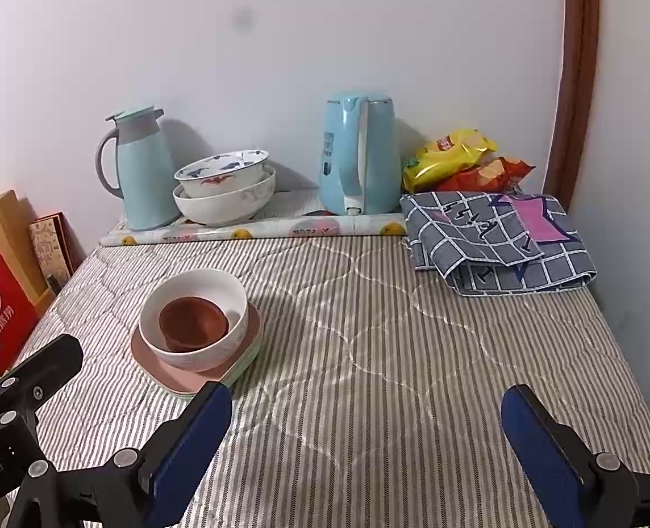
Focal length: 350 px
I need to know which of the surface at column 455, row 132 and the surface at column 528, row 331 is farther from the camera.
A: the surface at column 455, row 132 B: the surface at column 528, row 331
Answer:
A: the surface at column 455, row 132
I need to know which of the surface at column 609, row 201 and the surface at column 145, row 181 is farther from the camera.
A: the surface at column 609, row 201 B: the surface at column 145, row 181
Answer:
B: the surface at column 145, row 181
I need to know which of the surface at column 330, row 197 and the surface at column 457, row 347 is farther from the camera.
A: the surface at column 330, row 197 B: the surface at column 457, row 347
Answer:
A: the surface at column 330, row 197
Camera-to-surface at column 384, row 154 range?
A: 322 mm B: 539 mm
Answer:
B: 539 mm
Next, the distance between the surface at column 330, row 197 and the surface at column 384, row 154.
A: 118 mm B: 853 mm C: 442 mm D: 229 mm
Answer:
A: 118 mm
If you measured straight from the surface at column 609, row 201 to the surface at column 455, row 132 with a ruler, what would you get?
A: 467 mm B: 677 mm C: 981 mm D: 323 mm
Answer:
D: 323 mm
